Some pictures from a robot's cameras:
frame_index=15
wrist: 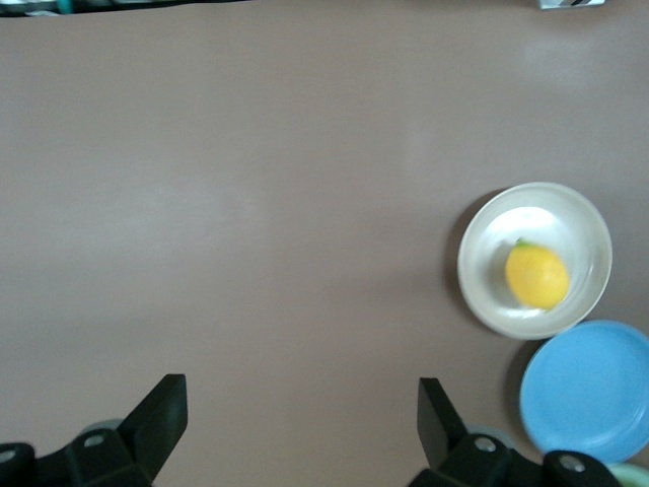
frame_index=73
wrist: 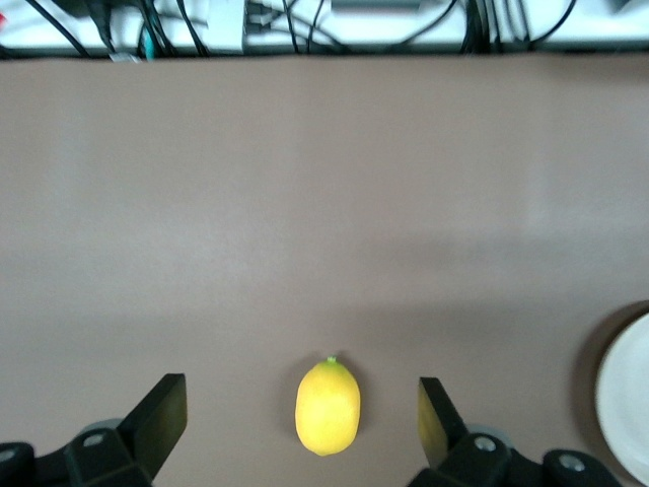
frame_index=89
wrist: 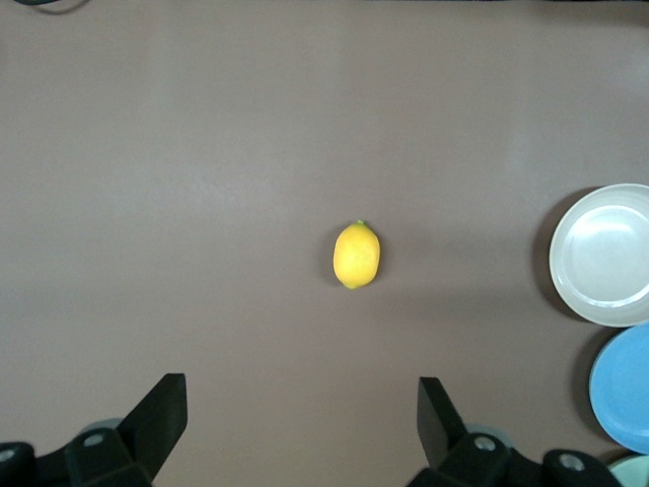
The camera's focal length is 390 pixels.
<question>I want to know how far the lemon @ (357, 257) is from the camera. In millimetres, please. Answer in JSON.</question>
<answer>{"answer_mm": 514}</answer>
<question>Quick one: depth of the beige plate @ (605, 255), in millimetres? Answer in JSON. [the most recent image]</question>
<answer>{"answer_mm": 544}</answer>
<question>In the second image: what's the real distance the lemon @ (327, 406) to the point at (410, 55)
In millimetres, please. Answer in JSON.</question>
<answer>{"answer_mm": 377}</answer>
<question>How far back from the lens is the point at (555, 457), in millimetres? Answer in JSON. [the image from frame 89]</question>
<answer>{"answer_mm": 99}</answer>
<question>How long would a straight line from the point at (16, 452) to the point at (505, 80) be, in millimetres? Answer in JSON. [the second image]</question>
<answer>{"answer_mm": 471}</answer>
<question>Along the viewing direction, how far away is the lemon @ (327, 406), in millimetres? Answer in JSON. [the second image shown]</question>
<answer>{"answer_mm": 356}</answer>
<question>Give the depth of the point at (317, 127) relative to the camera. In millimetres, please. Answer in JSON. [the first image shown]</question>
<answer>{"answer_mm": 498}</answer>
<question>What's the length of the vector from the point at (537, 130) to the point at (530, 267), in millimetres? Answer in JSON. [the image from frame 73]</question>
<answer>{"answer_mm": 145}</answer>
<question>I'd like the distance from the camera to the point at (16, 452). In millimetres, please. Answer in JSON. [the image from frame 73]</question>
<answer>{"answer_mm": 97}</answer>
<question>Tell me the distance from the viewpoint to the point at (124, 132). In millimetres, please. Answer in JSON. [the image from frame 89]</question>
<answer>{"answer_mm": 568}</answer>
